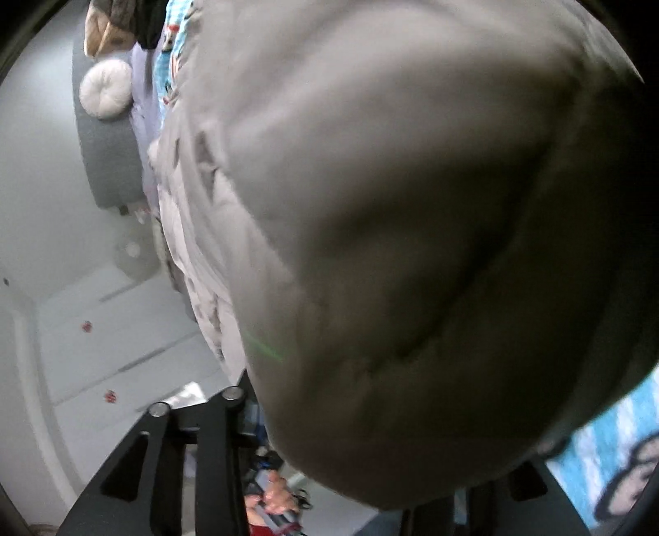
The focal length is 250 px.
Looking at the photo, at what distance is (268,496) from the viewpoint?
28.3cm

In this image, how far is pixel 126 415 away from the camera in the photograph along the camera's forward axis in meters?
1.36

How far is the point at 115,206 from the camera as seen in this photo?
141.2 cm

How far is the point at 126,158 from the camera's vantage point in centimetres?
115.6

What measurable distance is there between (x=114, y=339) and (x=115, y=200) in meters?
1.18

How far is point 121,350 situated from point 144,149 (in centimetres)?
163.3

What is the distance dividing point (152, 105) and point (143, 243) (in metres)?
1.73

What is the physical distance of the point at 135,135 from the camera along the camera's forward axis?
1.03 m

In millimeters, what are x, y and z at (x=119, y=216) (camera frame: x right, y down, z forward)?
(-1773, -567, 1615)

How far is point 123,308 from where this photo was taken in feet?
5.85

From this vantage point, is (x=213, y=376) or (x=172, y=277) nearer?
(x=172, y=277)

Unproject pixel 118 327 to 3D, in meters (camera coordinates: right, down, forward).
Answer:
(-1.837, 0.407, 1.681)

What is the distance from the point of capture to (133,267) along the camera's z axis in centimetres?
187.9

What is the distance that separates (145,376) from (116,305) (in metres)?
0.74

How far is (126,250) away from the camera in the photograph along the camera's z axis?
177.0 cm
